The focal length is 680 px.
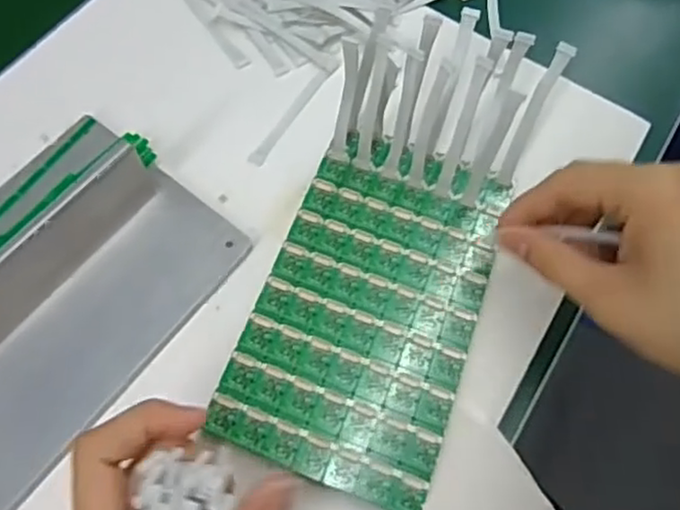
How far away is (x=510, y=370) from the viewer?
383mm

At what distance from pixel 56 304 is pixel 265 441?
0.435ft

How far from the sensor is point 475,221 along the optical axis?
392 mm

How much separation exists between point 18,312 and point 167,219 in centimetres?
8.9

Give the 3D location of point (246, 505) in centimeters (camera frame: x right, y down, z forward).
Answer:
(-3.5, 9.1, 27.2)

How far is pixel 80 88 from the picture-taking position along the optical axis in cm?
43.4

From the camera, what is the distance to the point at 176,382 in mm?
363

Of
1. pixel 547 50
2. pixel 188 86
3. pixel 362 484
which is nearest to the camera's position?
pixel 362 484

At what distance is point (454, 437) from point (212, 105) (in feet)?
0.815

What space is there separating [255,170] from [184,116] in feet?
0.211

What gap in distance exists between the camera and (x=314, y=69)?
0.446 m

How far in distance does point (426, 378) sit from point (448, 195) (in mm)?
104

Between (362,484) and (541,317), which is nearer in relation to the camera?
(362,484)

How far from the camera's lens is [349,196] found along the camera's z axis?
39.3 centimetres

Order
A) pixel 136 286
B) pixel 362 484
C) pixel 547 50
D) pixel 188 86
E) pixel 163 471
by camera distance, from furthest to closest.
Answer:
pixel 547 50
pixel 188 86
pixel 136 286
pixel 362 484
pixel 163 471

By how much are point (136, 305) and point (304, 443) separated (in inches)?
4.59

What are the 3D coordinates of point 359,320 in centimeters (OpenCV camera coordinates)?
(1.0, 3.2, 36.6)

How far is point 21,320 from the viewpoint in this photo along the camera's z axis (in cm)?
36.1

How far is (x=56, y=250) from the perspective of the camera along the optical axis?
1.173 feet

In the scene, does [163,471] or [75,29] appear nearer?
[163,471]

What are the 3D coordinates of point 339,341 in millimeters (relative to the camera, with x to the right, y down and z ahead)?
(-1, 42, 362)

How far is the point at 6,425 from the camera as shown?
0.349m

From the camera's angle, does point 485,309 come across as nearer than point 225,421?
No
